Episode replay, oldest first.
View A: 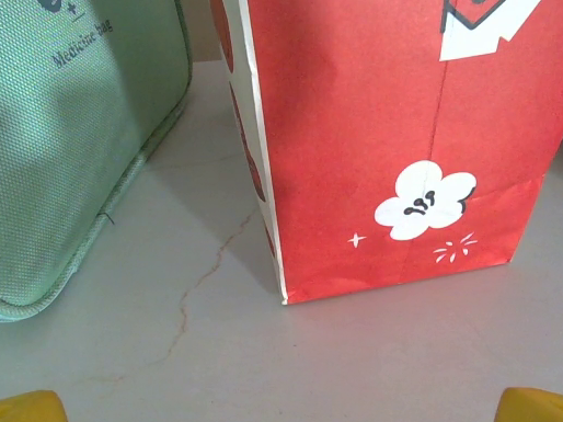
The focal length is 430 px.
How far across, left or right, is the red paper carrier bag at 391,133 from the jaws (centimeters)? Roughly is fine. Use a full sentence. The left/right gap between the gripper fingers and the red paper carrier bag at 391,133 measures 4 centimetres to the right.
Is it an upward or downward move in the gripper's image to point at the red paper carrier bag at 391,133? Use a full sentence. Per the wrist feed, pointing the jaws at the red paper carrier bag at 391,133 needs a move up.
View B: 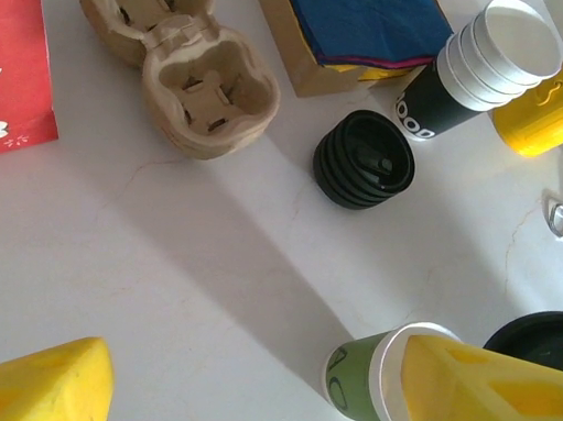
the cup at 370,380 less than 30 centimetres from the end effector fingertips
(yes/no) Yes
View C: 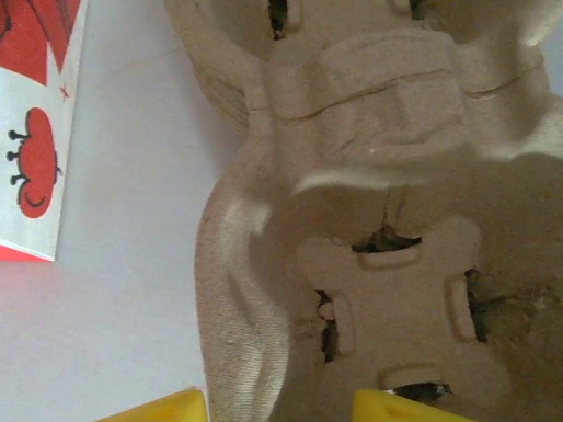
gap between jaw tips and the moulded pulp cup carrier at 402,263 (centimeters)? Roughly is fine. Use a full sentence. From the fingertips, the distance to the moulded pulp cup carrier at 402,263 comes to 6 centimetres.
